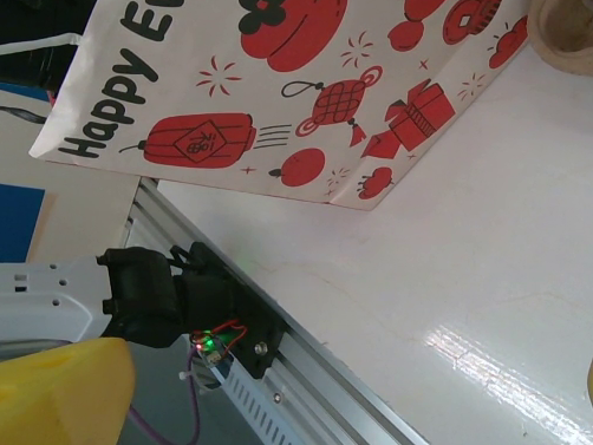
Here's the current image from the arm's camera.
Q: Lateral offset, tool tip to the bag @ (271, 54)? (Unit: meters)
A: Left: 0.045 m.
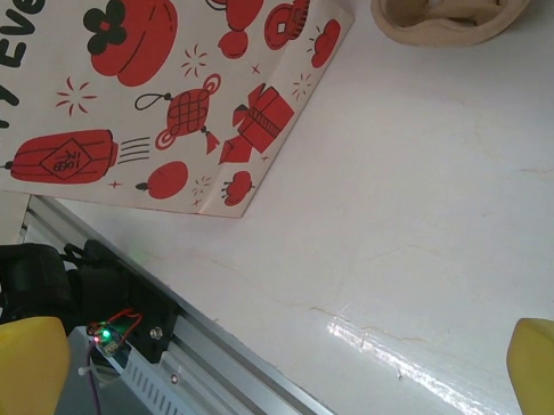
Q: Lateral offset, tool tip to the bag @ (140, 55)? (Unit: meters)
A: Left: 0.087 m.
